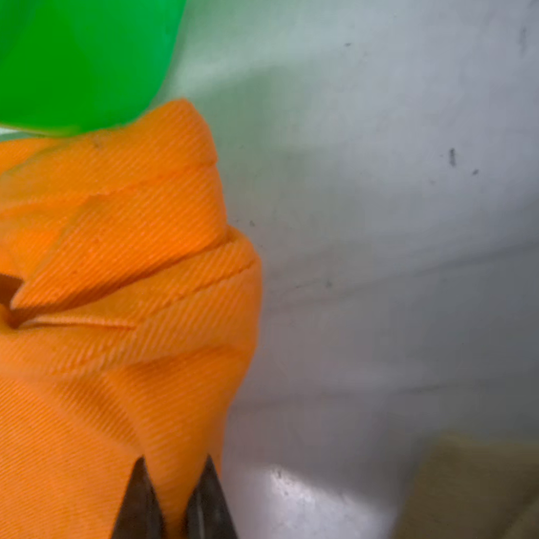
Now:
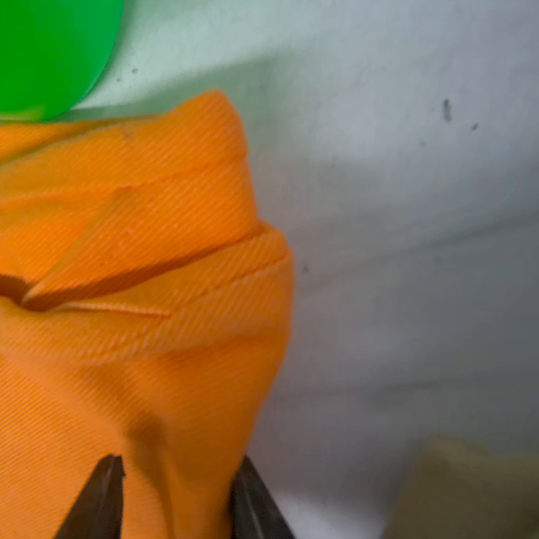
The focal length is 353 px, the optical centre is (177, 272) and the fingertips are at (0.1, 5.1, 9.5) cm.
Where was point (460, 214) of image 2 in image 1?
[461, 243]
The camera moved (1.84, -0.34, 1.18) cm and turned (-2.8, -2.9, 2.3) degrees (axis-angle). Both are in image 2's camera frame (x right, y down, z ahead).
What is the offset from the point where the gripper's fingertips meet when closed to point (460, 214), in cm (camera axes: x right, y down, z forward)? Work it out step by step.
Same point in image 1: (461, 243)
Lens distortion: small
With the camera's turn undone = (461, 243) rotated by (2.8, 2.9, -2.3) degrees = (492, 212)
Disparity in x = 492 - 460 = 32 px
Pixels from centre = 492 - 177 = 315 px
Depth = (focal length × move right - pixels from centre × move ahead) / disparity = (353 × 1.84 - 315 × 1.18) / 32 = (649.52 - 371.7) / 32 = 277.82 / 32 = 8.7 cm
Right of the camera = (x - centre x) × depth / focal length = (460 - 177) × 8.7 / 353 = 7.0 cm
Down from the camera = (y - centre y) × depth / focal length = (214 - 272) × 8.7 / 353 = -1.4 cm
Offset = (right, down, depth) - fingertips = (7.0, -1.4, 8.7) - (0.1, 5.1, 9.5) = (6.9, -6.5, -0.8) cm
Between the fingers? no
